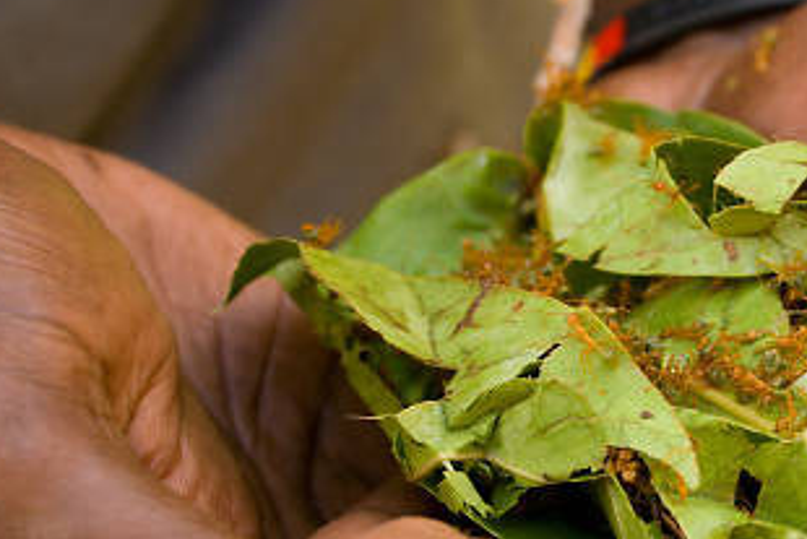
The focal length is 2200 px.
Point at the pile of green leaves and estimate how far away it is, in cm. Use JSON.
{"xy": [698, 376], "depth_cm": 37.7}
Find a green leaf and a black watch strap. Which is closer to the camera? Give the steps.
Green leaf: pixel (501, 352), depth ≈ 36.4 cm
Black watch strap: pixel (722, 3), depth ≈ 46.9 cm
Depths: 36.4 < 46.9
Answer: green leaf
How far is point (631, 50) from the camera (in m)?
0.478
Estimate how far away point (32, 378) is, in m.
0.324
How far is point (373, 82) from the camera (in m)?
0.502
